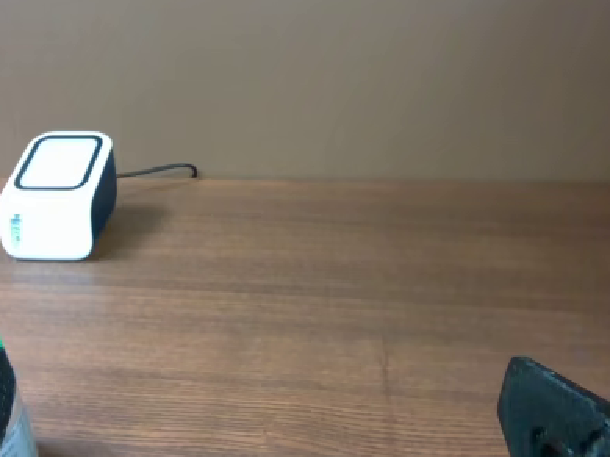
The small white scanner near 58,194 sits 415 millimetres from the gripper's fingertips.
